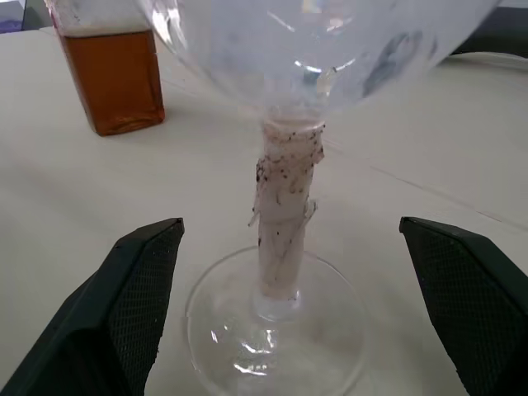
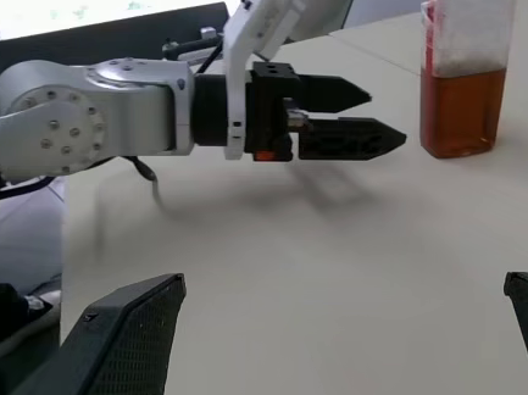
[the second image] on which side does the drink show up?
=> right
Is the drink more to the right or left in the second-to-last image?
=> left
